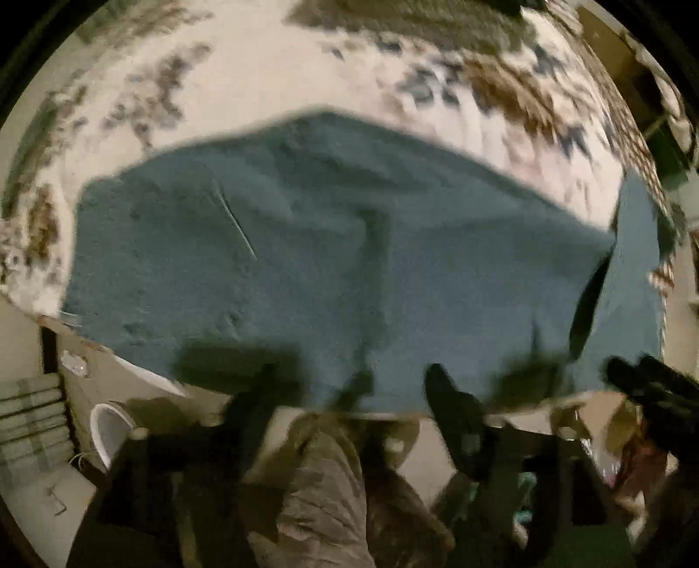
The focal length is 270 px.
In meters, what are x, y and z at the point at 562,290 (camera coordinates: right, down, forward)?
(0.200, -0.004, 0.195)

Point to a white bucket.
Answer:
(109,432)

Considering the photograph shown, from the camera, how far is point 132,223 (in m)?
0.193

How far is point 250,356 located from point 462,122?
284 mm

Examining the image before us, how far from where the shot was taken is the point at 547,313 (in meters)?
0.193

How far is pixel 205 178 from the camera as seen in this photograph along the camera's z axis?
0.194 m

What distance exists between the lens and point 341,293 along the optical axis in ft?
0.648

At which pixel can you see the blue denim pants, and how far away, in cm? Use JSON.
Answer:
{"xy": [331, 261], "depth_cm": 19.7}

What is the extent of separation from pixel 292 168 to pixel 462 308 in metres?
0.174

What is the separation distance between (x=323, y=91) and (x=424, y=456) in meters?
0.795

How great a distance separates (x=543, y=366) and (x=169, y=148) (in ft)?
1.380

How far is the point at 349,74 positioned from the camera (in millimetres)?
207

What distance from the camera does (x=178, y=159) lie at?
19.5 cm

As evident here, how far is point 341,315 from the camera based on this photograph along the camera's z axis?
0.644 feet

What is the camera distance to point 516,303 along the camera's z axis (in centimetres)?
19.5

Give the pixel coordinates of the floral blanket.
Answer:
[271,70]

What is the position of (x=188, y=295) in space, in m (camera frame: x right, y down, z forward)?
(-0.135, 0.000, 0.193)
